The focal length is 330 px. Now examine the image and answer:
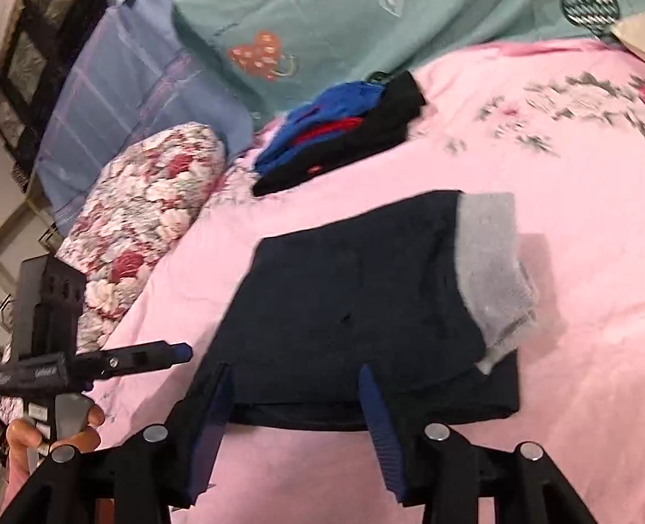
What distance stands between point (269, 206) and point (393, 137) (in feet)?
0.751

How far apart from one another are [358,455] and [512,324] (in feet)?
0.363

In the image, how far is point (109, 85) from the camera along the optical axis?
81.5 cm

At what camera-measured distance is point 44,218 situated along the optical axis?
1.886 meters

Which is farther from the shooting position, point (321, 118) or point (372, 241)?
point (321, 118)

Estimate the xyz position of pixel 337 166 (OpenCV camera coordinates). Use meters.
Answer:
(0.025, -0.149, 0.500)

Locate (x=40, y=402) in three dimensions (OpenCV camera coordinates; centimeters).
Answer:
(-22.8, 11.0, 17.5)

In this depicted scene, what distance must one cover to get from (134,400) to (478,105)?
61.0 cm

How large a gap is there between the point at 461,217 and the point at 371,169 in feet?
0.931

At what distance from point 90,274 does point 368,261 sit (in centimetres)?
60.2

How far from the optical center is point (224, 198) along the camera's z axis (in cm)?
69.1

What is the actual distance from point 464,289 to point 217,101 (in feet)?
2.689

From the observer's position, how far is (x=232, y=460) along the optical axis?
0.197 m

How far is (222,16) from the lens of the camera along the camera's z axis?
59.8 centimetres

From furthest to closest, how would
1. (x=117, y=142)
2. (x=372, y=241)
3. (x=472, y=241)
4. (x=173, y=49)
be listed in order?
(x=117, y=142)
(x=173, y=49)
(x=372, y=241)
(x=472, y=241)

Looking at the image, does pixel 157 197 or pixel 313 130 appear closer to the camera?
pixel 313 130

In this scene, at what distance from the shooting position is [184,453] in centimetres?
6.4

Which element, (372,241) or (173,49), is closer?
(372,241)

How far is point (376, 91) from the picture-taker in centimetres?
51.7

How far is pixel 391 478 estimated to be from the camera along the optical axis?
0.226ft

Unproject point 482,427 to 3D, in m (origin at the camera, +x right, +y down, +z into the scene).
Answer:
(0.086, 0.084, 0.143)

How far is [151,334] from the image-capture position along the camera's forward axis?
444mm

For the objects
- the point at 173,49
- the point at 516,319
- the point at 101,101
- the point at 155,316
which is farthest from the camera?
the point at 101,101
